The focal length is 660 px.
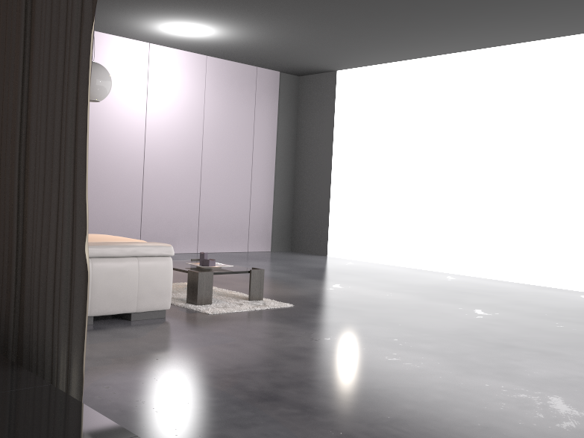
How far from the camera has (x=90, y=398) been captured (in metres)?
2.84

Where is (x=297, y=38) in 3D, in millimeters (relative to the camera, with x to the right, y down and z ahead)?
(67, -2361, 8620)

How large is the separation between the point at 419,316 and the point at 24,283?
3626mm

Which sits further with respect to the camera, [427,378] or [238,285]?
[238,285]

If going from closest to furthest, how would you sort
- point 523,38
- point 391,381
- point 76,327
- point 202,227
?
point 76,327 → point 391,381 → point 523,38 → point 202,227

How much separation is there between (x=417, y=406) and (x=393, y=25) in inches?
227

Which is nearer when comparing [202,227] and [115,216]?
[115,216]

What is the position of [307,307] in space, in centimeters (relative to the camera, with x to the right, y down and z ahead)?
(13, 74, 559)

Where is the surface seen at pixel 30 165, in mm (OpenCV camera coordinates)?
(-1020, -209, 2532)

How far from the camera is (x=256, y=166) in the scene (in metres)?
10.7

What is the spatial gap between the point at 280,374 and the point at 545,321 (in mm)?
3015

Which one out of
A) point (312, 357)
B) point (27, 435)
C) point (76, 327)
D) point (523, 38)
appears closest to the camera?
point (27, 435)

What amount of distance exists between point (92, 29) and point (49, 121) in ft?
1.40

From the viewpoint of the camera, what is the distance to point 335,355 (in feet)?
12.8

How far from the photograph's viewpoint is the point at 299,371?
3.50 meters

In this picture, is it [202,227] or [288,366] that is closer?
[288,366]

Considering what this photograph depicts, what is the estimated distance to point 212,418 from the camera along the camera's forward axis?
2.68 m

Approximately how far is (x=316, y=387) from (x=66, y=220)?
1.53 meters

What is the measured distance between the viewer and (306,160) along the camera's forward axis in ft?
36.6

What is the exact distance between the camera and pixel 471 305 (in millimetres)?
6212

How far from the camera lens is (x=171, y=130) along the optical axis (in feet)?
31.4

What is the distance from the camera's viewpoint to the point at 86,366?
333 centimetres

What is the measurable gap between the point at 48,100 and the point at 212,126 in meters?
7.74
